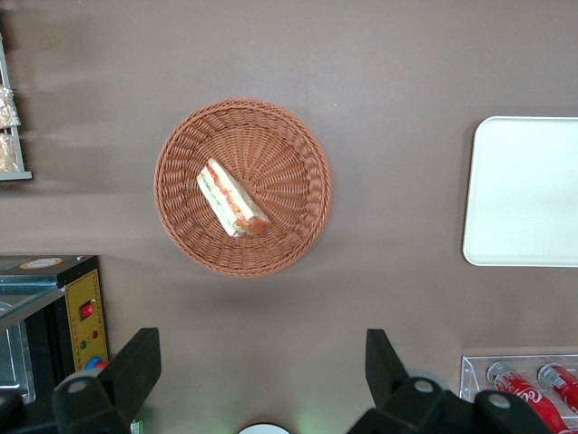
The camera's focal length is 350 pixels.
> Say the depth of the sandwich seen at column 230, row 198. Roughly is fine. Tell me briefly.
Around 54 centimetres.
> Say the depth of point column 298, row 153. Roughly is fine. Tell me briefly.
Around 60 centimetres.
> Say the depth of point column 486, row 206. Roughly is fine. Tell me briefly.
Around 62 centimetres.
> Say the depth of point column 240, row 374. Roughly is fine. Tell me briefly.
Around 69 centimetres.
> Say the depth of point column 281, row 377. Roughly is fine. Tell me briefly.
Around 69 centimetres.
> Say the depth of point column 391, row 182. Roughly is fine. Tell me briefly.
Around 63 centimetres.
